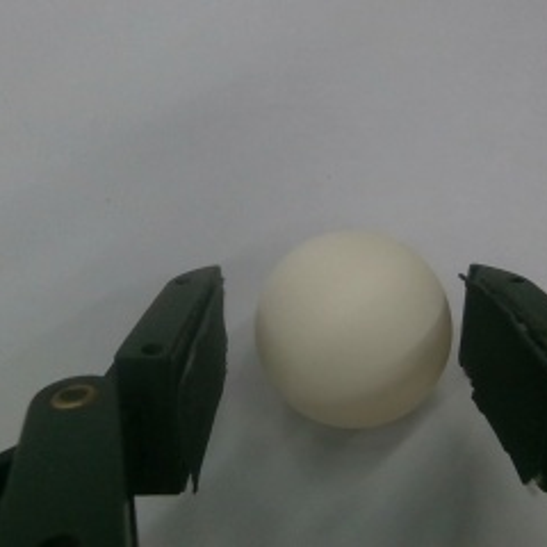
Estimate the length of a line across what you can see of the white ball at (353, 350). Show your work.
Physical size: about 3.8 cm
Edge pixels: (353, 233), (353, 427)
Size in pixels = 427 - 233 = 194 px
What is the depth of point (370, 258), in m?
0.092
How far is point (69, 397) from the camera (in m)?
0.063
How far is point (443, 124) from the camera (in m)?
0.156
